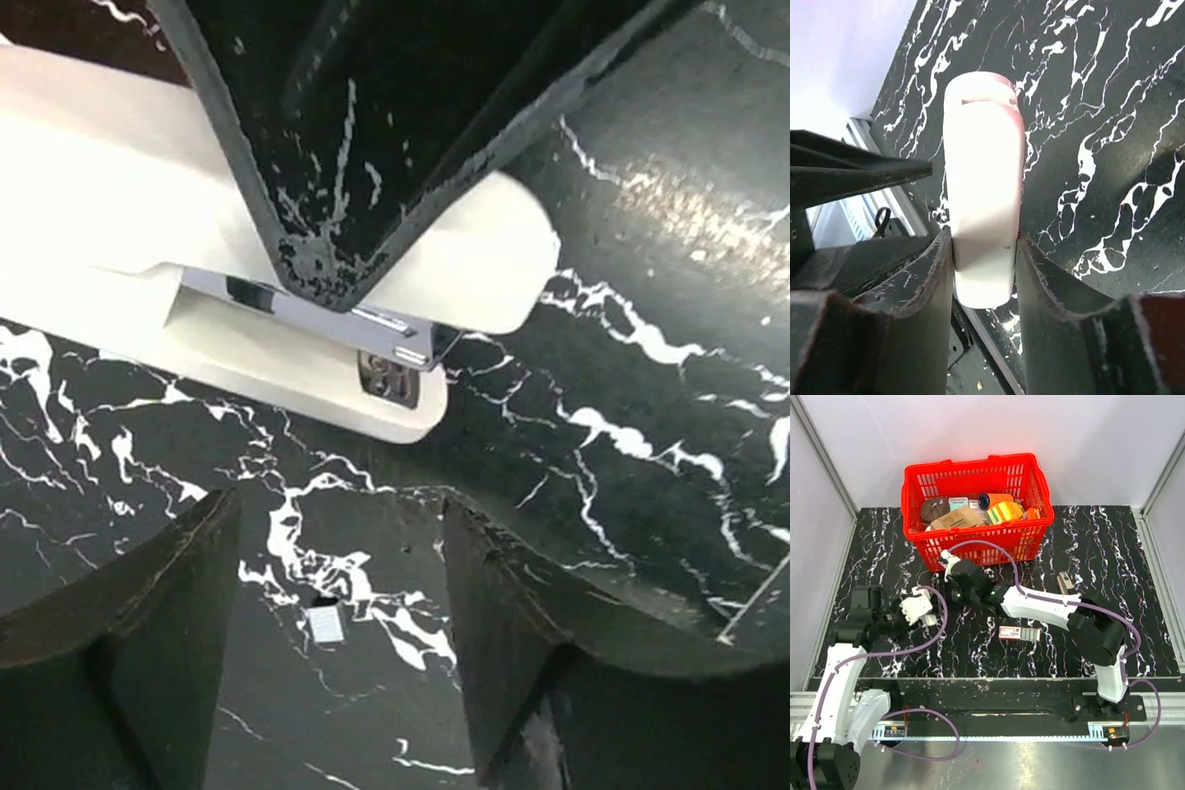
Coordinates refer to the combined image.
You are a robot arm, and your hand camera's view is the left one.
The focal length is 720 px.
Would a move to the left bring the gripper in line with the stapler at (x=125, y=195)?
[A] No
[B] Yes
[B] Yes

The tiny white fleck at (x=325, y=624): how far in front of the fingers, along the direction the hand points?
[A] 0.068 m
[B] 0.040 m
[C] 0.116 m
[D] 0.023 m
[B] 0.040 m

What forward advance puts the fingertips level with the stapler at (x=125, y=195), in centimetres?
1.3 cm.

